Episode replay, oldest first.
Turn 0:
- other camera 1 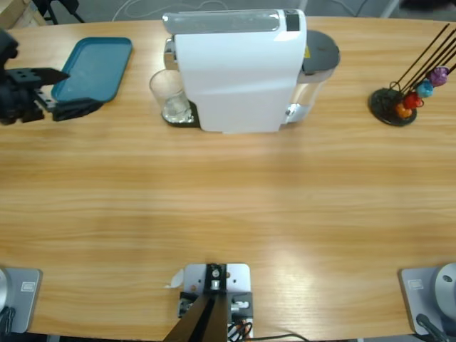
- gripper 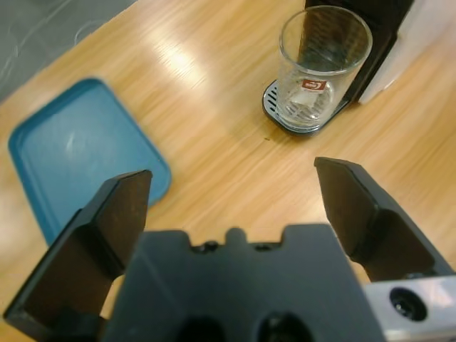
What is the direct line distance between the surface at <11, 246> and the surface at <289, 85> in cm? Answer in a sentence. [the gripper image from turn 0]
The surface at <11, 246> and the surface at <289, 85> are 38.4 cm apart.

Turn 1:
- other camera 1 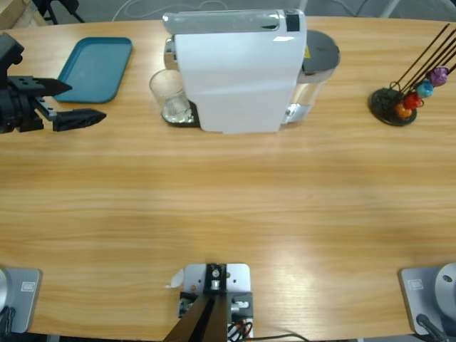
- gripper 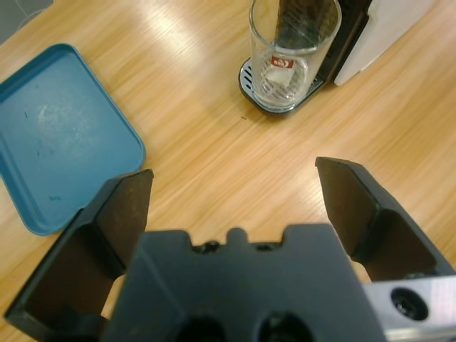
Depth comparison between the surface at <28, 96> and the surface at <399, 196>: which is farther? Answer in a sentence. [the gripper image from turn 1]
Of the surface at <28, 96> and the surface at <399, 196>, the one sitting further away is the surface at <28, 96>.

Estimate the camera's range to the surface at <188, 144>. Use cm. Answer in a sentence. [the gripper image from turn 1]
The range from the camera to the surface at <188, 144> is 26.7 cm.

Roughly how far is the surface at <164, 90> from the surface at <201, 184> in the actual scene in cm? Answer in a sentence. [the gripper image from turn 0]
The distance of the surface at <164, 90> from the surface at <201, 184> is about 16.0 cm.

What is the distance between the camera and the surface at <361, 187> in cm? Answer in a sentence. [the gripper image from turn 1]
Relative to the camera, the surface at <361, 187> sits at a depth of 8.1 cm.

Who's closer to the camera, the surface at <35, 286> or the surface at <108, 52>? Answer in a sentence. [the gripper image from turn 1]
Between the surface at <35, 286> and the surface at <108, 52>, the lens is nearest to the surface at <35, 286>.

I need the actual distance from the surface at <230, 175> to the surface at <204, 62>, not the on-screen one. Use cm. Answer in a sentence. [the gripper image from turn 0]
The 3D distance between the surface at <230, 175> and the surface at <204, 62> comes to 18.6 cm.

